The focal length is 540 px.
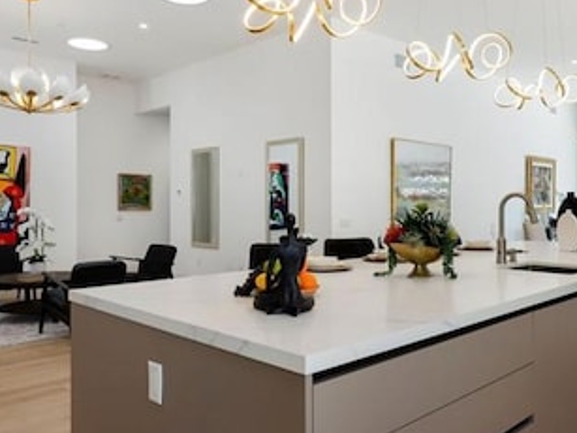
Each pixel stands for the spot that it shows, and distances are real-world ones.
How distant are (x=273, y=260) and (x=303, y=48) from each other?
5273mm

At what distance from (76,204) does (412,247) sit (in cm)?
714

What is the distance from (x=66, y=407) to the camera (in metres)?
3.46

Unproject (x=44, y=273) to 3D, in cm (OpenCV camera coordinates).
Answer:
(-273, 63, 611)

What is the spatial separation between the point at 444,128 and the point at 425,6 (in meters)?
2.38

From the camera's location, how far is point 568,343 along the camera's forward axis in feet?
7.36

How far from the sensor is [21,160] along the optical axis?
779 centimetres

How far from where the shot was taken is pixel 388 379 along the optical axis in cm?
141

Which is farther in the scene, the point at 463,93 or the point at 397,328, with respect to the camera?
the point at 463,93

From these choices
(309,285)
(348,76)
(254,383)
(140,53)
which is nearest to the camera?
(254,383)

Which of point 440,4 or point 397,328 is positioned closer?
point 397,328

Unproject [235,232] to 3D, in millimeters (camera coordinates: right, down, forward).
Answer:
(-728, 210, 7538)

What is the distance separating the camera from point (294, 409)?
4.05ft

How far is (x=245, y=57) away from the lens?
7.36m

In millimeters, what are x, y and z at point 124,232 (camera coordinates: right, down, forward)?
(-2930, 270, 9749)

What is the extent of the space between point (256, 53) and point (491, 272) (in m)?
5.31

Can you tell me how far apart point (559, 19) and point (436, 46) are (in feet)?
5.26

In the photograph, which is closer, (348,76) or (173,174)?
(348,76)

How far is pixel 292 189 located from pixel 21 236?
12.4 feet

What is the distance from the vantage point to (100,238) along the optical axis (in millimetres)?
9413

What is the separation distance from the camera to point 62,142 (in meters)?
8.20

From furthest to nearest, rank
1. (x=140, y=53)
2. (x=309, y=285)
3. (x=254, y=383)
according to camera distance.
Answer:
(x=140, y=53) → (x=309, y=285) → (x=254, y=383)

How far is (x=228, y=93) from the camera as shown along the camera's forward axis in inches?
301
